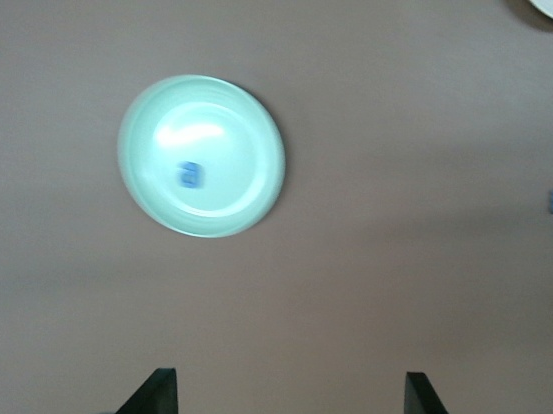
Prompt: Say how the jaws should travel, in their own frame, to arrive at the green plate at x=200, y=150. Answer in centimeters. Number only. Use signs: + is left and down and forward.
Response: (+14.1, -15.4, +35.4)

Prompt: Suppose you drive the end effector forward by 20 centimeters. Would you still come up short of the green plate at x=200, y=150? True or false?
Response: True.

